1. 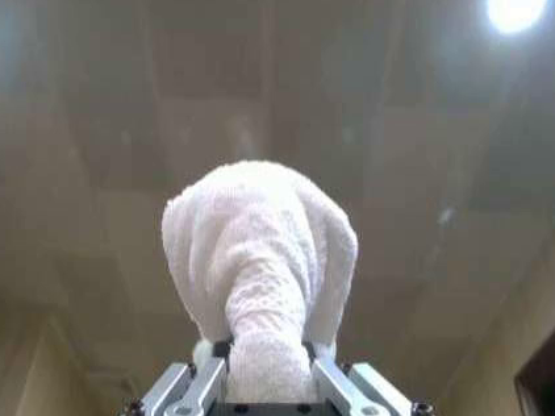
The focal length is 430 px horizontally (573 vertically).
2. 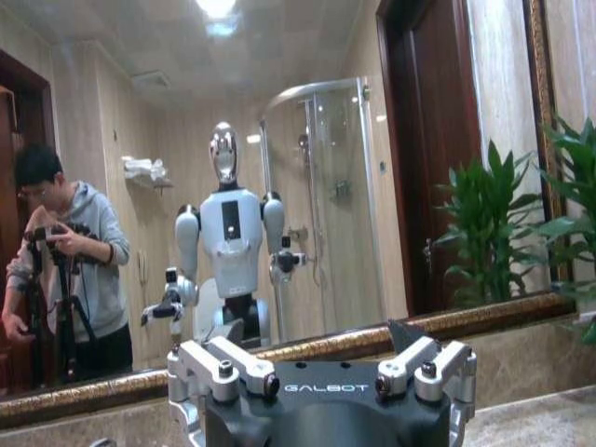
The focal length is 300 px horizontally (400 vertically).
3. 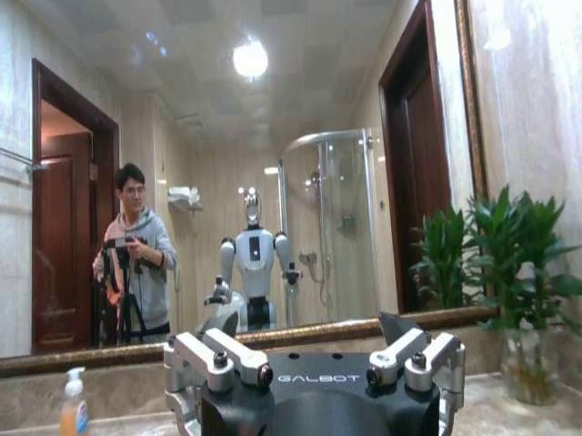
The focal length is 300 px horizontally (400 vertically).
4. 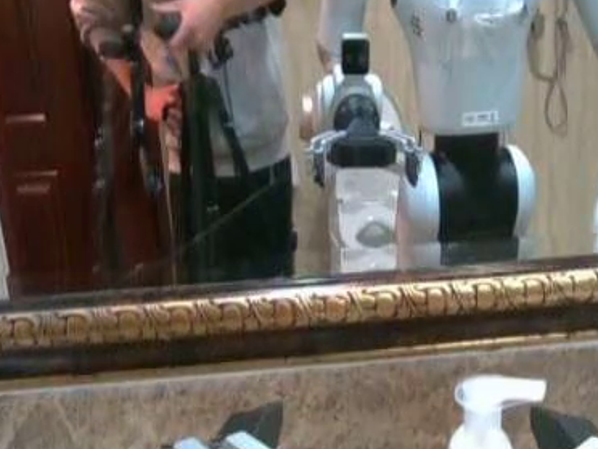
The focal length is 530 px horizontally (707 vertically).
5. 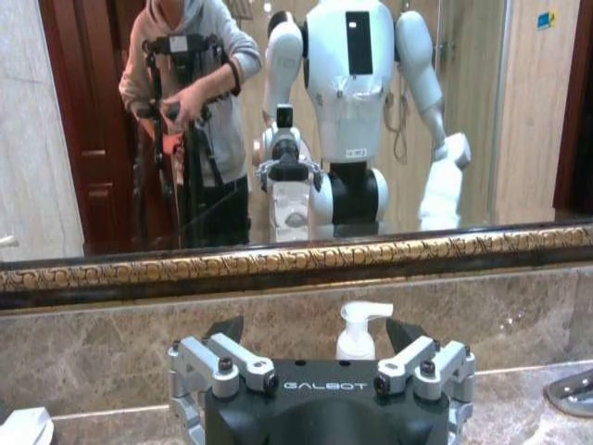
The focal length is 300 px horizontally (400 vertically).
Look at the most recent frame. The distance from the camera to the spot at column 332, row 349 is 12.1 inches.
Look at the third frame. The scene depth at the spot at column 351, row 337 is 30.3 inches.
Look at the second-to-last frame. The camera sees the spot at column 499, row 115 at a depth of 23.6 inches.
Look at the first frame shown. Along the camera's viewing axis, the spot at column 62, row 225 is 56.9 inches out.
